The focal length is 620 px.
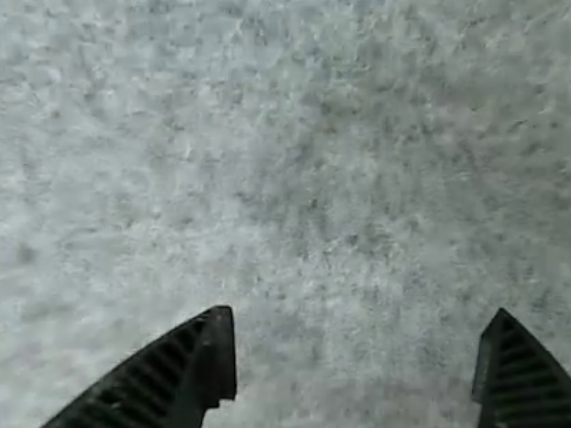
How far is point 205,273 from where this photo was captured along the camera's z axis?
14.2 cm

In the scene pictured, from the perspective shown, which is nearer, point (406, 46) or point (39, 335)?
point (406, 46)

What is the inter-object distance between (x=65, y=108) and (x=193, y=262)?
0.141 feet

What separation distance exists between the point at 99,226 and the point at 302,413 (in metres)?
0.070

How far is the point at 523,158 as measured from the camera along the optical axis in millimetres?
133

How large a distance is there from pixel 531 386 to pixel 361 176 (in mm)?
53

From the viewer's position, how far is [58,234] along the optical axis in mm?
137

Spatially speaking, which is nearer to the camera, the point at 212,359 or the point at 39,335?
the point at 212,359

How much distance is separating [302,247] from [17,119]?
0.216 feet

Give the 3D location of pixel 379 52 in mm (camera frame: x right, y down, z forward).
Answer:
(18, -31, 123)

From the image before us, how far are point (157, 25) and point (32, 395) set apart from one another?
0.320 ft

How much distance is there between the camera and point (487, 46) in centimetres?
12.3

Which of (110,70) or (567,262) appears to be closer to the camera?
(110,70)

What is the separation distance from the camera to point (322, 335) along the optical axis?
5.88 inches

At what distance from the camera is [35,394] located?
0.155 metres

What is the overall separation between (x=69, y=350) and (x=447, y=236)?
93 millimetres

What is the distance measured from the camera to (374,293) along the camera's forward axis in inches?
5.72

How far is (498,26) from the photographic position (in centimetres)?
12.2

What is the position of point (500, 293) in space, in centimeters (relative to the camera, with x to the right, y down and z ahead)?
(4.9, 1.8, 14.6)

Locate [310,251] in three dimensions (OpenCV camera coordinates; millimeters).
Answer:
(6, 8, 140)

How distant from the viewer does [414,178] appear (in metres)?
0.134
